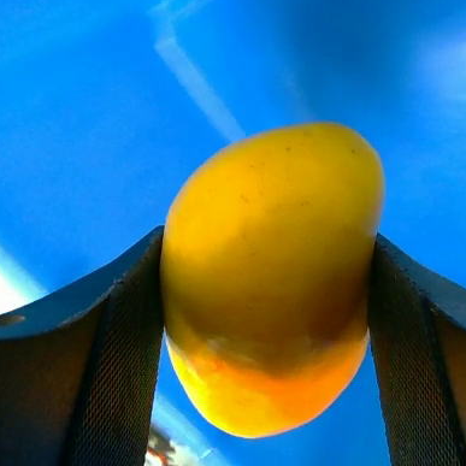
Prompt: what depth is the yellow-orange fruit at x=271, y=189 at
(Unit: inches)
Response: around 4.3 inches

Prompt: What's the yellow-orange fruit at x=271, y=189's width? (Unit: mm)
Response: around 53 millimetres

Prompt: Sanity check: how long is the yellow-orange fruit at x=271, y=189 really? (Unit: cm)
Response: around 8.4 centimetres

